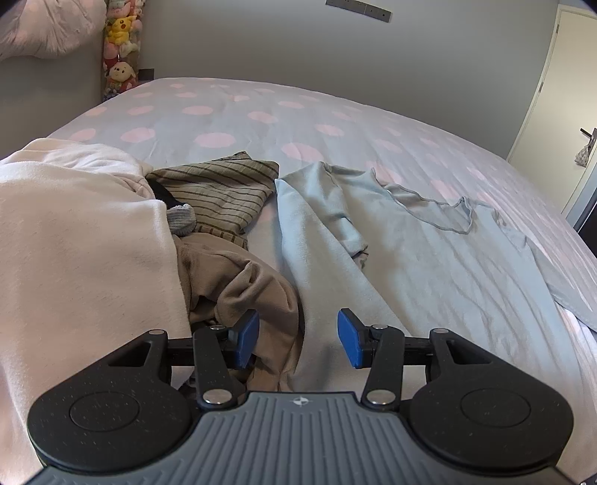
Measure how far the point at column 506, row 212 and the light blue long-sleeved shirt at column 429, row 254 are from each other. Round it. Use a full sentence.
The 3D distance between the point at column 506, row 212 and the light blue long-sleeved shirt at column 429, row 254 comes to 40 cm.
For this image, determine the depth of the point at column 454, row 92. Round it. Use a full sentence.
The range from the camera to the point at column 454, row 92 is 159 cm.
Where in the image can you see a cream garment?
column 75, row 243
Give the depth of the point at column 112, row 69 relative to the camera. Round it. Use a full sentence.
The camera is separated from the point at column 112, row 69 by 121 cm.
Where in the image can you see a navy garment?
I'd need a view that shows the navy garment, and this one doesn't.
